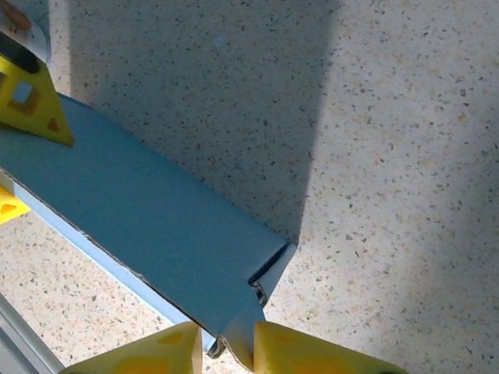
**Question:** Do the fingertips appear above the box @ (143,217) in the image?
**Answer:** no

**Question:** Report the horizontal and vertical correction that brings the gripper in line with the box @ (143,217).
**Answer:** 31 mm to the left, 14 mm up

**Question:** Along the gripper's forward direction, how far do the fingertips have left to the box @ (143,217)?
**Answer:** 45 mm

